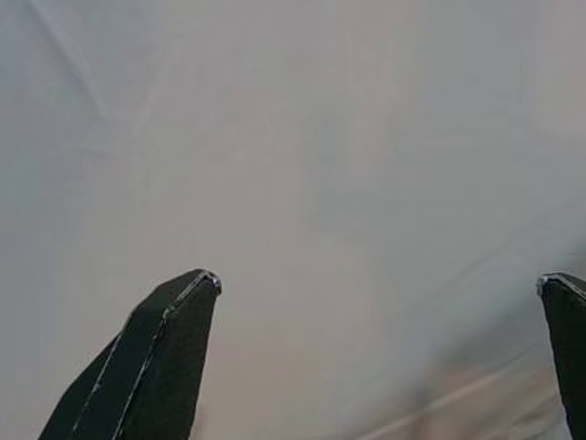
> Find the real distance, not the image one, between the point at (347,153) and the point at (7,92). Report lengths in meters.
0.240
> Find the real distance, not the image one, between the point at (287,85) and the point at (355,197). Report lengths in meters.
0.075
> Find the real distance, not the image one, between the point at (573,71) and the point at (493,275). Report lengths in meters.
0.090
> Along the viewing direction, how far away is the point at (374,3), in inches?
10.7
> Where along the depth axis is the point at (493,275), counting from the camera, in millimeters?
209
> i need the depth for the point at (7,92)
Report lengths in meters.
0.349
